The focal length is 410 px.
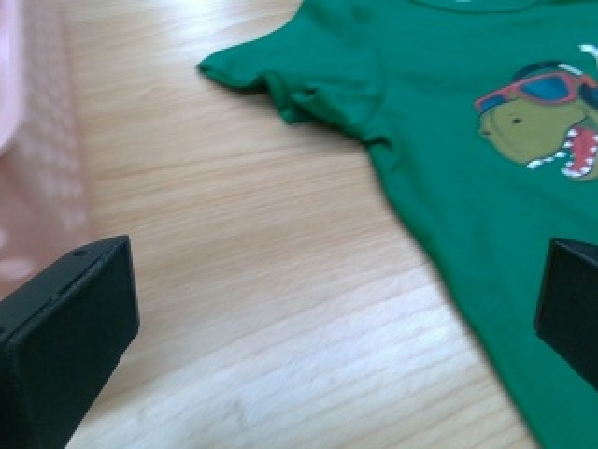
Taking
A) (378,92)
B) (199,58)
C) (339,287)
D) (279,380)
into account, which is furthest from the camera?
(199,58)

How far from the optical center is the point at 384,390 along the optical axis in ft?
0.459

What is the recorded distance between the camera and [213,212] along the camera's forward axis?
18.5 centimetres

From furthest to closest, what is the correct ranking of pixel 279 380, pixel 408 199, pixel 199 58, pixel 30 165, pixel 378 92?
pixel 199 58 > pixel 378 92 > pixel 408 199 > pixel 279 380 > pixel 30 165

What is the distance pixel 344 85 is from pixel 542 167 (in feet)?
0.377

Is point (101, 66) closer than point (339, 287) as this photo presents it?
No

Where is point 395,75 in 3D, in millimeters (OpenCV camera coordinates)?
(60, -93, 254)

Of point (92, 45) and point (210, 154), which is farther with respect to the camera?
point (92, 45)

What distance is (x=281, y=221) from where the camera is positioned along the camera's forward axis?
0.600ft

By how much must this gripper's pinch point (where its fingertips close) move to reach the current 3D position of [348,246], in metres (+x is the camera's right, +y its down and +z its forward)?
(0.012, 0.002, 0.063)

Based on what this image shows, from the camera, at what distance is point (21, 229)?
0.112 m

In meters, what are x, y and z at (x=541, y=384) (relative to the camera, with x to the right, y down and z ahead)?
(0.085, 0.056, 0.142)

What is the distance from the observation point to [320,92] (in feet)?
0.676

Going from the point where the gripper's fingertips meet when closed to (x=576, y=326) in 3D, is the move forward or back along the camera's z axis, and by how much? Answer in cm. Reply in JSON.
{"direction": "back", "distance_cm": 3.9}

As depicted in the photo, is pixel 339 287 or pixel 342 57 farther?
pixel 342 57

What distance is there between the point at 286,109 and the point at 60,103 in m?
0.110

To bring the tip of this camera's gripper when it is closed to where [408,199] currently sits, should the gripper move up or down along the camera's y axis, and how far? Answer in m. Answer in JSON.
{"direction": "up", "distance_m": 0.019}

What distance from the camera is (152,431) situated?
5.09 inches

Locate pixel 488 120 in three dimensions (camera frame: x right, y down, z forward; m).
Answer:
(0.108, -0.059, 0.230)

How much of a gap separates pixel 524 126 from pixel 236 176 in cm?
16.4

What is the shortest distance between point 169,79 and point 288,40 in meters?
0.086

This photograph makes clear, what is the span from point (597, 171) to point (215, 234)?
0.196 metres

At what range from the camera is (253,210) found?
186mm

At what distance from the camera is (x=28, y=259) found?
0.122 metres

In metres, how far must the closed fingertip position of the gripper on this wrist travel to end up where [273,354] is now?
0.054

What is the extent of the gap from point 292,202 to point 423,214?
0.060m

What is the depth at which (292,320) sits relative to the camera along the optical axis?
0.506ft
